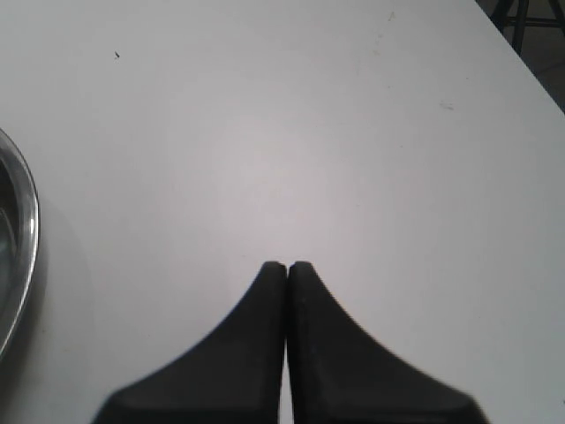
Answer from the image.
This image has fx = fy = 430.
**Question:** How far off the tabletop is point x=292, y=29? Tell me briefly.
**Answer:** It's 0 millimetres up.

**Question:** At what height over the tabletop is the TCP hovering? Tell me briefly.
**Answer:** I'd estimate 87 millimetres.

